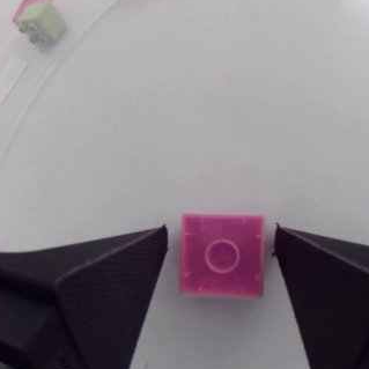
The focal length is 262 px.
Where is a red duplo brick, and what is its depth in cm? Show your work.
Pixel: (222, 255)
Opposite edges: (179, 254), (264, 256)
Size in the image = √((264 - 179)² + (256 - 254)²) = 85 px
Physical size ≈ 3.2 cm
Depth = focal length · physical size / size in the image = 262 · 3.2 / 85 = 9.9 cm
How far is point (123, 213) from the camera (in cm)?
12.4
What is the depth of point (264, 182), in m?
0.122
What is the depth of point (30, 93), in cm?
15.5
